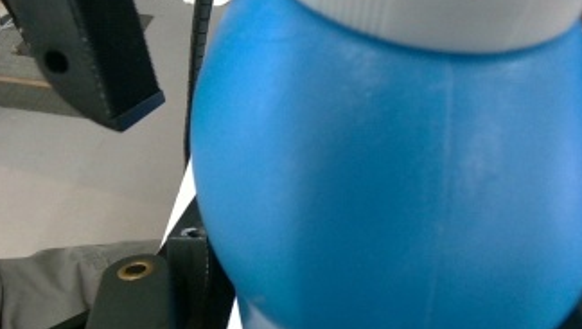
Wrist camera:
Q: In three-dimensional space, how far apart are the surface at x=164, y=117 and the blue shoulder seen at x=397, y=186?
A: 133.1 cm
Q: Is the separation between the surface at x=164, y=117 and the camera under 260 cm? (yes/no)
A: yes
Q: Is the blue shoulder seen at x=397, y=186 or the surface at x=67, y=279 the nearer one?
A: the blue shoulder seen at x=397, y=186
